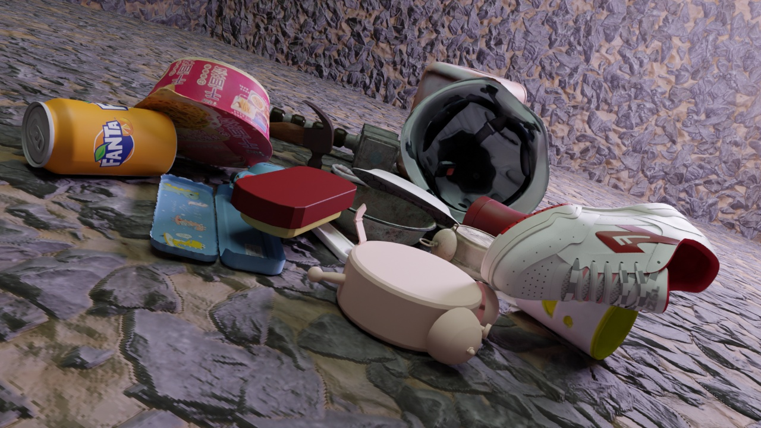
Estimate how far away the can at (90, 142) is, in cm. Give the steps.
Opposite edges: (21, 135), (177, 139)
True span ≈ 17.3 cm
Apparent span = √((177 − 21)² + (139 − 135)²) = 156 px
Focal length ≈ 550 px
Depth = focal length × true span ÷ apparent span = 550 × 17.3 ÷ 156 = 61.0 cm
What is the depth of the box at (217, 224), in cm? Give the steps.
Opposite edges: (149, 231), (284, 258)
True span ≈ 14.8 cm
Apparent span = √((284 − 149)² + (258 − 231)²) = 138 px
Depth = focal length × true span ÷ apparent span = 550 × 14.8 ÷ 138 = 59.0 cm
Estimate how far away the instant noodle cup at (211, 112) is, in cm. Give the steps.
Opposite edges: (133, 106), (270, 106)
True span ≈ 18.0 cm
Apparent span = 270 − 133 = 137 px
Depth = focal length × true span ÷ apparent span = 550 × 18.0 ÷ 137 = 72.3 cm
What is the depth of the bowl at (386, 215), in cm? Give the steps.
Opposite edges: (351, 204), (433, 230)
True span ≈ 11.7 cm
Apparent span = √((433 − 351)² + (230 − 204)²) = 86 px
Depth = focal length × true span ÷ apparent span = 550 × 11.7 ÷ 86 = 74.8 cm
